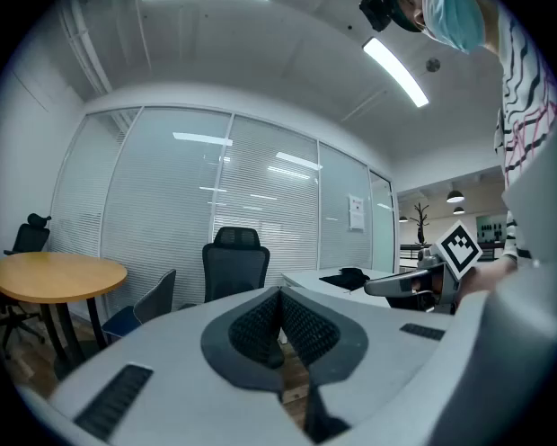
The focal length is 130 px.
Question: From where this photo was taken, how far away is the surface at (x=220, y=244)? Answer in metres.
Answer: approx. 0.996 metres

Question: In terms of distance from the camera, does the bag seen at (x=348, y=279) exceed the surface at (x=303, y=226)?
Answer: no

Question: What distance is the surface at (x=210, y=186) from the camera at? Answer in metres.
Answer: approx. 1.105 metres

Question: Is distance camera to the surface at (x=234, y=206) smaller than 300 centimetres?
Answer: yes

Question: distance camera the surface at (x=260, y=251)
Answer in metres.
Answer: approx. 1.093 metres

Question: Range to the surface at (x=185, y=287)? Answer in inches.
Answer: approx. 37.7 inches

